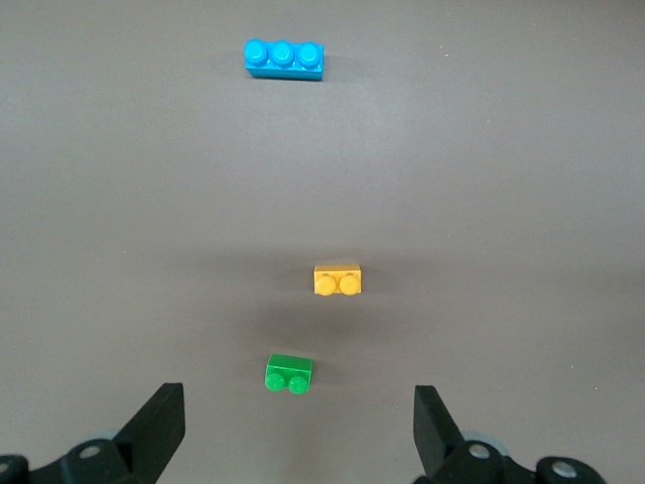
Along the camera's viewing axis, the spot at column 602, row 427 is 59.3 cm out.
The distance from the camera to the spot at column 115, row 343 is 57.5 cm.
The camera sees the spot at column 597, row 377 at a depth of 57.8 cm.
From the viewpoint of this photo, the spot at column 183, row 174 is 53.0 cm away.
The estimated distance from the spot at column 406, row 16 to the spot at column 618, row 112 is 30.6 cm.
